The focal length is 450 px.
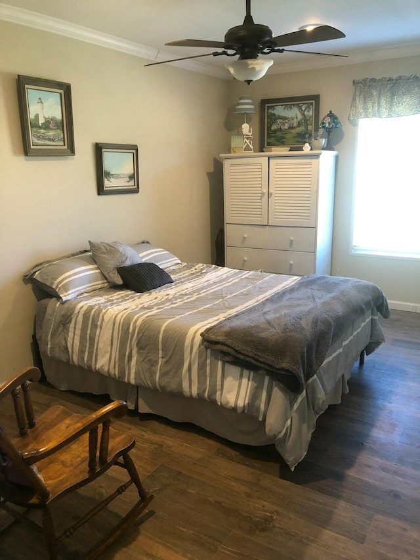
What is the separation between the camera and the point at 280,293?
9.84 feet

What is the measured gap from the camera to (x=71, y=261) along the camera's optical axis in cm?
319

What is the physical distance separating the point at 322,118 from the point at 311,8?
1656 mm

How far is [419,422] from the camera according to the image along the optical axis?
8.68 feet

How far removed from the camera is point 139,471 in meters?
2.27

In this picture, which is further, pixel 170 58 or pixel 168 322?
pixel 170 58

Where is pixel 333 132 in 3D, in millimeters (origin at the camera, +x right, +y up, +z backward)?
(1252, 1495, -4578)

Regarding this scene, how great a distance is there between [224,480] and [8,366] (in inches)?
70.8

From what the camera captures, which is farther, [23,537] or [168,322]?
[168,322]

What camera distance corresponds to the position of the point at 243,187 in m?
4.51

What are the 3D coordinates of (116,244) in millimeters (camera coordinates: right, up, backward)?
(-709, 269, -3412)

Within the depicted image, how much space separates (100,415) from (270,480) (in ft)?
3.30

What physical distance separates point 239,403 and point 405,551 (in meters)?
0.90

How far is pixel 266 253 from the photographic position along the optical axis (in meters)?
4.53

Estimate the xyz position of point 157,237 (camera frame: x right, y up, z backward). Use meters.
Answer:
(-0.51, 0.41, -4.31)

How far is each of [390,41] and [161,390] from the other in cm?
350

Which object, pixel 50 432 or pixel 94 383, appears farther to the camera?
pixel 94 383

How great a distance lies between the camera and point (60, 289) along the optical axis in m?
2.98

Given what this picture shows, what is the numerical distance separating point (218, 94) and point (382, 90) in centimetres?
169

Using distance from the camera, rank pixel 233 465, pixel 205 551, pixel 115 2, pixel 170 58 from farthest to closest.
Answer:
pixel 170 58, pixel 115 2, pixel 233 465, pixel 205 551

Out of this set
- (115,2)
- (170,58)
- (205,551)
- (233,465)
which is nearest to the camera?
(205,551)

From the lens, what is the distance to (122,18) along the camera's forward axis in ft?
10.2

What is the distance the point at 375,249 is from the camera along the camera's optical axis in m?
4.65
